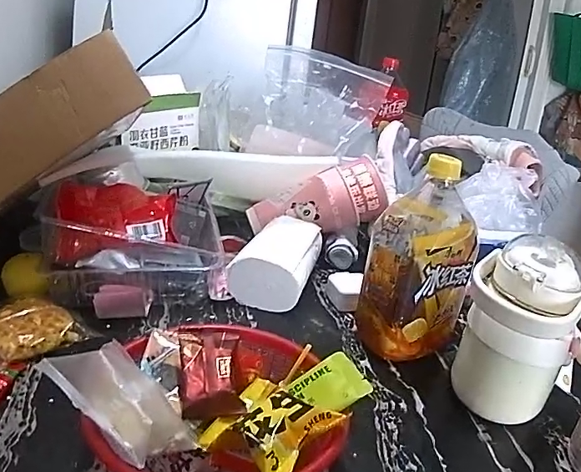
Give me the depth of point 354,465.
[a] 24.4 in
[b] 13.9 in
b
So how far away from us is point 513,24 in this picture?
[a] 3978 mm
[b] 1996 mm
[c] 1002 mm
b
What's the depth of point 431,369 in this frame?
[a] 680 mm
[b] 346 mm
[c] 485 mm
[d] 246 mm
c
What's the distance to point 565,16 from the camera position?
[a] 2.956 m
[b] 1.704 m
b
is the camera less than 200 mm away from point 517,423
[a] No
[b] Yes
a
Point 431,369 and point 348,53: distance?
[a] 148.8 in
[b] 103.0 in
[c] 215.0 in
a
